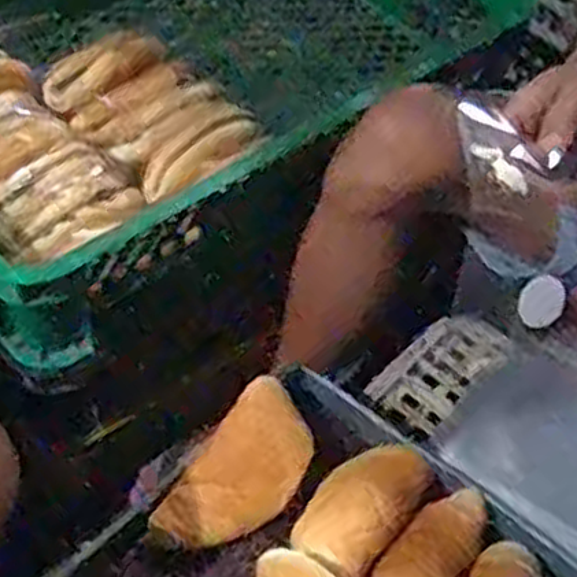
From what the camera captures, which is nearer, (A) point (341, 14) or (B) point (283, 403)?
(B) point (283, 403)

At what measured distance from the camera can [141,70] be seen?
0.980 meters

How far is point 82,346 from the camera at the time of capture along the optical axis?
821 millimetres

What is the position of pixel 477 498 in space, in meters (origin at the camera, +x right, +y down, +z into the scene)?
(0.145, 0.161, 0.755)

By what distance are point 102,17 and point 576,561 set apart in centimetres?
76.4

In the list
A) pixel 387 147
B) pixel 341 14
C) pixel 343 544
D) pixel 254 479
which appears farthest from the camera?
pixel 341 14

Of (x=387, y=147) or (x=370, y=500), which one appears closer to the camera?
(x=370, y=500)

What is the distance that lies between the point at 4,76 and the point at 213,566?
538 mm

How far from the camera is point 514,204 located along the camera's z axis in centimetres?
88.4

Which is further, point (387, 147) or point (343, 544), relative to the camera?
point (387, 147)

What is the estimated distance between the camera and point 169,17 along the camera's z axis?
44.80 inches

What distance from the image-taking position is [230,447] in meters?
0.742

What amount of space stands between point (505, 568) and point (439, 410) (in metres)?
0.186

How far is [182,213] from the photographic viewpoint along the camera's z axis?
0.782 m

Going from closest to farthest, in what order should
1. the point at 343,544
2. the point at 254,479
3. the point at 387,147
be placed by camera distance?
the point at 343,544, the point at 254,479, the point at 387,147

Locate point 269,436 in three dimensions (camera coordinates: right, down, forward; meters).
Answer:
(-0.015, 0.115, 0.747)

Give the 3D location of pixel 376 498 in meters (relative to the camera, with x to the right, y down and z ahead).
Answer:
(0.063, 0.152, 0.707)

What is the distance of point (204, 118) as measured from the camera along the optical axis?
0.896 meters

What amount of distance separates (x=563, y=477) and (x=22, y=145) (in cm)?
55.9

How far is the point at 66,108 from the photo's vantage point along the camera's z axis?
983 millimetres

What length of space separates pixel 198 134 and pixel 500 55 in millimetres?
330

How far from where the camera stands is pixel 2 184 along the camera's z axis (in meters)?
0.865

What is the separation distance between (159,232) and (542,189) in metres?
0.349
